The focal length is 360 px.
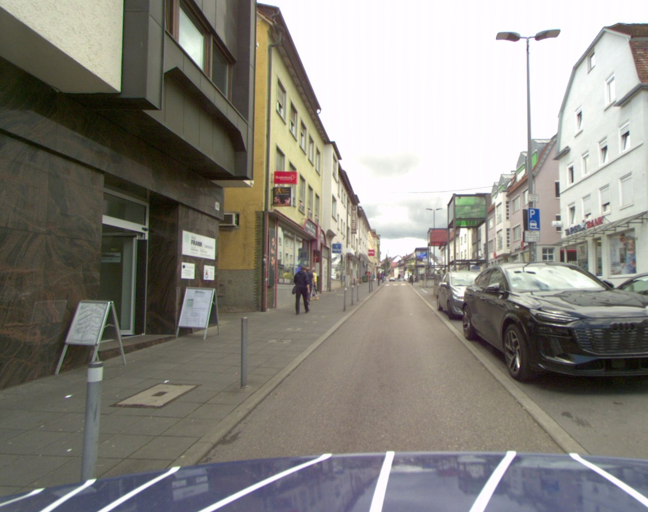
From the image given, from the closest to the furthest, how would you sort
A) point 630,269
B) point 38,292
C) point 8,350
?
point 8,350 → point 38,292 → point 630,269

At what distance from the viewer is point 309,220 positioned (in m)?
18.1

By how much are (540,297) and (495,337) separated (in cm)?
99

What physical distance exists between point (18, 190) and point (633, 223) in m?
22.4

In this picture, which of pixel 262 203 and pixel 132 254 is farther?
pixel 262 203

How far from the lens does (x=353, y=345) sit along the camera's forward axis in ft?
26.9

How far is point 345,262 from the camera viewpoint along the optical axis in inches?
1323

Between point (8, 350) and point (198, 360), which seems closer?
point (8, 350)

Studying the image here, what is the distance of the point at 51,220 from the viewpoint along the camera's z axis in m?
5.74

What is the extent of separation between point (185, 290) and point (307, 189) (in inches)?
459

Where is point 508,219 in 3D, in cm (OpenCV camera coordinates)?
(2029, -402, 3617)

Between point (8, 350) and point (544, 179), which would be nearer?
point (8, 350)

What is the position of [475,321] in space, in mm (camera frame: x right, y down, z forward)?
(2902, 1230, 6330)

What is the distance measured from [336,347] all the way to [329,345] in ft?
0.81

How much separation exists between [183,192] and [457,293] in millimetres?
7513

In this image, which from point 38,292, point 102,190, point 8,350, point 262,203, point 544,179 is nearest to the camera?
point 8,350

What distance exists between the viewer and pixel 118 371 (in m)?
6.35

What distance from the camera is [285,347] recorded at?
8.13 m

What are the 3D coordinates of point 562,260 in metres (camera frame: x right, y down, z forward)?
(20.85, 0.33, 27.99)

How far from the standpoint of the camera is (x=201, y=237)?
373 inches

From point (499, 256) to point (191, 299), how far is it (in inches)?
1586

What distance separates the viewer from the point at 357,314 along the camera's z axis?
45.4 feet

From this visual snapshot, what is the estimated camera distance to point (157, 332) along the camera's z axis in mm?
8313
